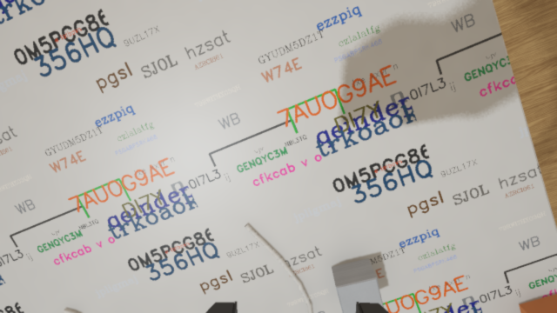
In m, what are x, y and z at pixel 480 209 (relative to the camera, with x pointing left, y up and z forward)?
(-0.151, -0.039, 0.287)

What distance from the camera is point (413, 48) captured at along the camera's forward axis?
0.861 ft

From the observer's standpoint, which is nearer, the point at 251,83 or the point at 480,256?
the point at 251,83

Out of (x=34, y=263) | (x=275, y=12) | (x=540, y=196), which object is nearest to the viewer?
(x=275, y=12)

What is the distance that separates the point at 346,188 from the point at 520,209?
13.0 centimetres

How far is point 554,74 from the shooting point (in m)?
1.099

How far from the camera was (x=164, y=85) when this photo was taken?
0.272 meters

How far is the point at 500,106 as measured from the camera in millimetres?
270

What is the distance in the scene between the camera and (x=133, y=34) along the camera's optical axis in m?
0.265

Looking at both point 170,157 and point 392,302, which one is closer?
point 170,157

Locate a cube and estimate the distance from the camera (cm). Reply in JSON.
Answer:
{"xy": [356, 284], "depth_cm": 27.0}

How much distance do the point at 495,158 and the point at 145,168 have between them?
0.256m

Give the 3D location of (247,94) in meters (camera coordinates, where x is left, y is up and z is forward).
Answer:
(0.022, 0.044, 0.272)

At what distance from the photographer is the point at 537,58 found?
1091 mm

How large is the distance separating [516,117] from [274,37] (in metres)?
0.179

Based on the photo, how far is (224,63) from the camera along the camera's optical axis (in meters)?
0.268

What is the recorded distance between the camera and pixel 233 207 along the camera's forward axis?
0.955 ft

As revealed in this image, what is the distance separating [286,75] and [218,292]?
179 millimetres
